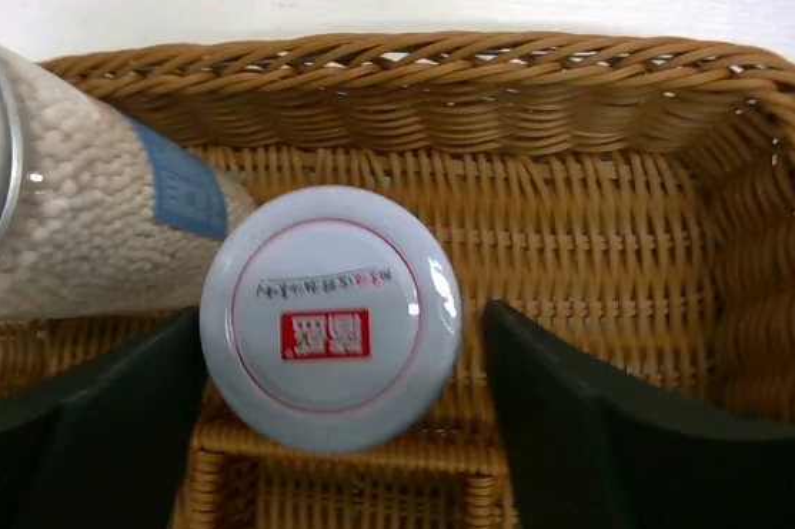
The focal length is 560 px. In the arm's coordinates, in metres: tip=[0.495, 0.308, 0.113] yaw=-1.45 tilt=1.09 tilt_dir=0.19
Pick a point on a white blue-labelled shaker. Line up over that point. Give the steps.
White blue-labelled shaker: pixel (63, 226)
Going straight down, the gripper lands at: (344, 317)
Offset right in the picture ≈ -0.047 m
Offset up in the picture ≈ 0.016 m
Picture right, in the arm's axes = (cos(yaw), sin(yaw)) = (cos(-1.45), sin(-1.45)) = (0.121, -0.993)
Picture up, in the arm's axes = (-sin(yaw), cos(yaw)) = (0.993, 0.121)
Move = offset right * picture right + offset up * picture up = -0.047 * (0.121, -0.993) + 0.016 * (0.993, 0.121) = (0.010, 0.049) m
Target = tip + move = (0.495, 0.308) + (0.010, 0.049) = (0.505, 0.357) m
Distance to move = sqrt(0.010^2 + 0.049^2) = 0.050 m
Lined up to begin with (within 0.02 m)? 0.050 >= 0.02, so no
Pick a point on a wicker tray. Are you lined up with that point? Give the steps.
Wicker tray: pixel (476, 60)
Going straight down, the gripper lands at: (344, 317)
Offset right in the picture ≈ 0.040 m
Offset up in the picture ≈ 0.083 m
Picture right, in the arm's axes = (cos(yaw), sin(yaw)) = (cos(-1.45), sin(-1.45)) = (0.121, -0.993)
Picture up, in the arm's axes = (-sin(yaw), cos(yaw)) = (0.993, 0.121)
Move = offset right * picture right + offset up * picture up = 0.040 * (0.121, -0.993) + 0.083 * (0.993, 0.121) = (0.087, -0.030) m
Target = tip + move = (0.495, 0.308) + (0.087, -0.030) = (0.582, 0.278) m
Distance to move = sqrt(0.087^2 + (-0.030)^2) = 0.092 m
Lined up (within 0.02 m)? 0.092 >= 0.02, so no
